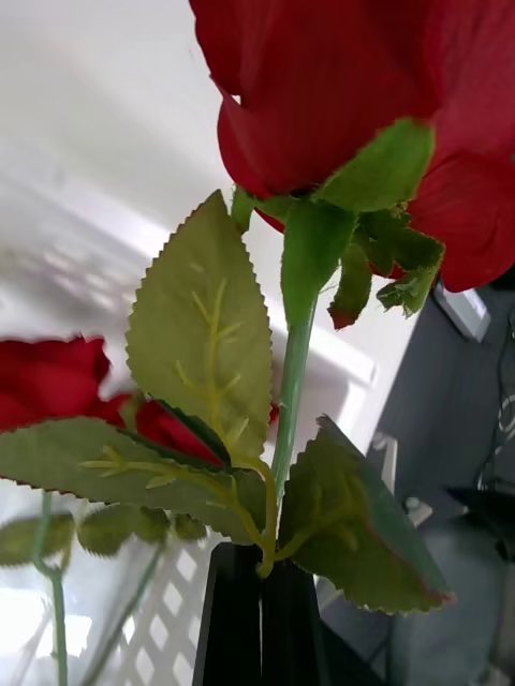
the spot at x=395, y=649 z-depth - 101.2 cm
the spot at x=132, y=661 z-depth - 30.8 cm
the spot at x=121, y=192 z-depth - 28.2 cm
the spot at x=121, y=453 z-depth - 9.5 cm
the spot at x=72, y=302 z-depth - 26.9 cm
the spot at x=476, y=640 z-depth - 116.4 cm
